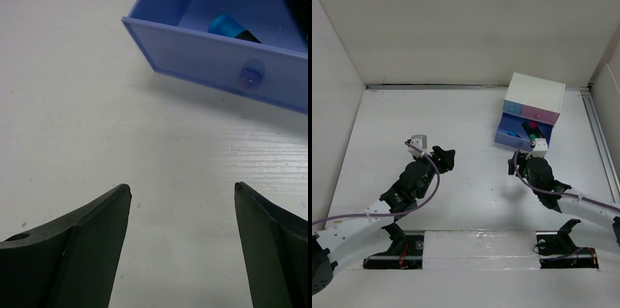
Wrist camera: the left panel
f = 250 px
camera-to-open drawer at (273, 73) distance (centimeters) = 19.5
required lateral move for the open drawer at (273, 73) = right
